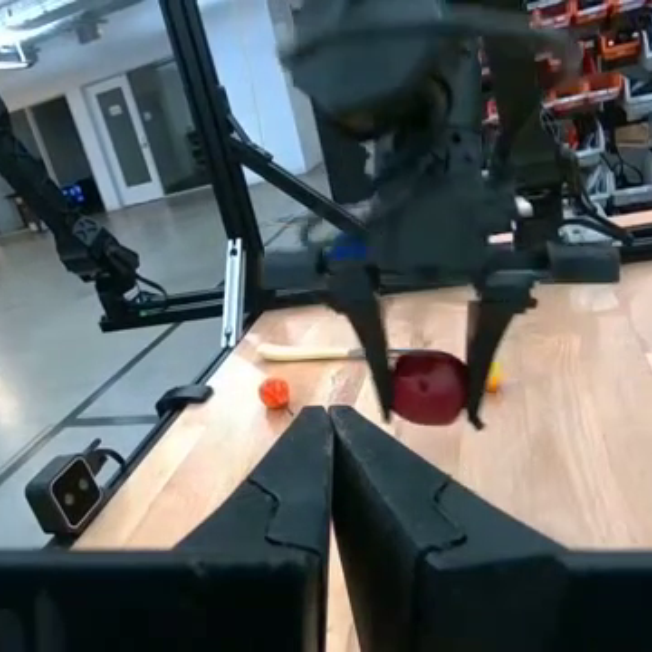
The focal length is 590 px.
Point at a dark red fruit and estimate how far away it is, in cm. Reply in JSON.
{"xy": [431, 377], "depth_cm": 31.3}
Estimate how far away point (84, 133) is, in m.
4.94
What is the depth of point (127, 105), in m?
4.87
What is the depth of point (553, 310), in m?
0.59
